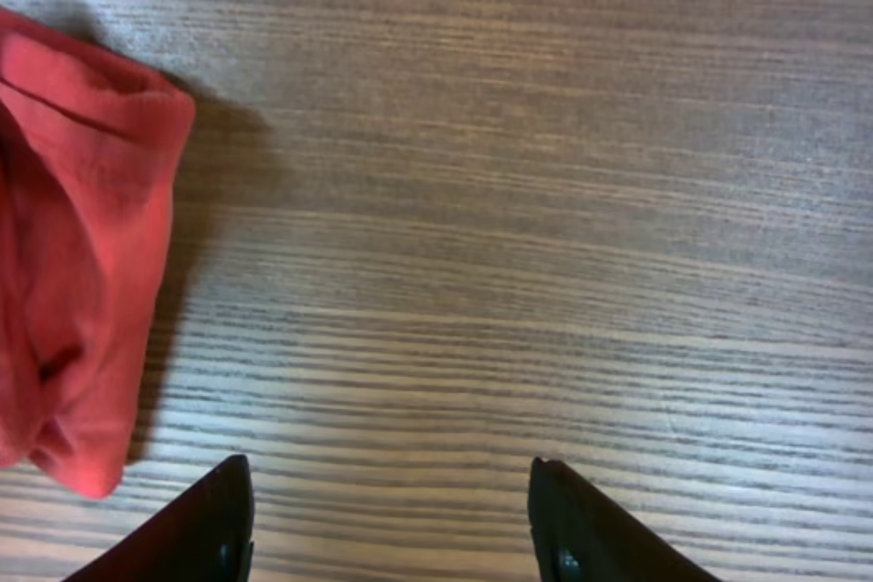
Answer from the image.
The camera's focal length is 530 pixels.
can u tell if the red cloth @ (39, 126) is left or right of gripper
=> Hmm, left.
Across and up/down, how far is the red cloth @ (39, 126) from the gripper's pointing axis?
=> You'd move 9.9 cm left and 5.3 cm up.
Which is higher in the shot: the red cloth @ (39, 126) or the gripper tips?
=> The red cloth @ (39, 126) is higher in the shot.
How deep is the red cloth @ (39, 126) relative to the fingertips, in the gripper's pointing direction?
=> Something like 7.4 cm.
